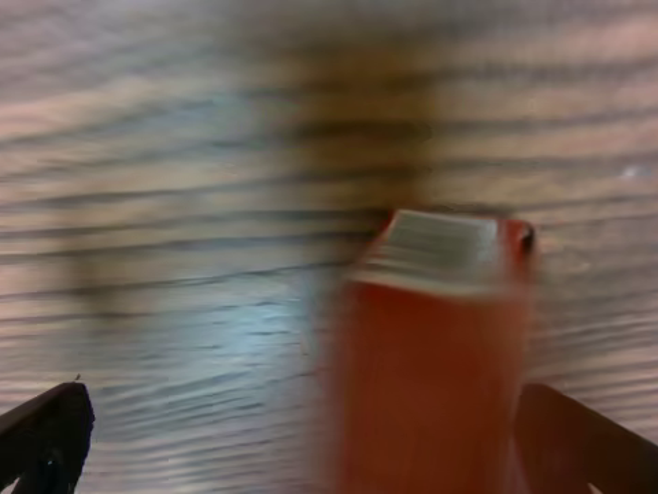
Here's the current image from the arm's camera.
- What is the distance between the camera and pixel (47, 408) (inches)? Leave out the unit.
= 3.0
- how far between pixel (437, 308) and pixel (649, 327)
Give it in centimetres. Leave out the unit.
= 5.3
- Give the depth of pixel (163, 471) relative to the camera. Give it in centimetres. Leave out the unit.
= 12.5
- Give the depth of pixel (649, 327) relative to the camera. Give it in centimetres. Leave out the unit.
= 11.3
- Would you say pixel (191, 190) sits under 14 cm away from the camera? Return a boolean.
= True
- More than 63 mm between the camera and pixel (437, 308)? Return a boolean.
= True
